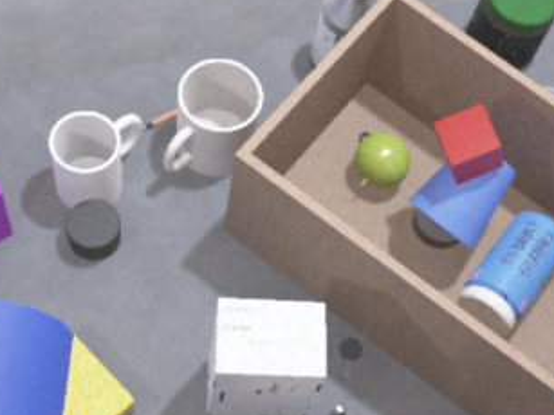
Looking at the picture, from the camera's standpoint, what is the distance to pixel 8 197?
1181 millimetres

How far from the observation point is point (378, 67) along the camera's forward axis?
125.0 centimetres

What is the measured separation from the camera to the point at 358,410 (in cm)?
112.0

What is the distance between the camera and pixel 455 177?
109.6cm

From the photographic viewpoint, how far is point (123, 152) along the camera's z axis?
1.190m

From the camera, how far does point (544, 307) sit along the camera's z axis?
1.188 meters

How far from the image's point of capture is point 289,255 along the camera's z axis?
1.127 metres

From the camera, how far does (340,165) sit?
48.68 inches
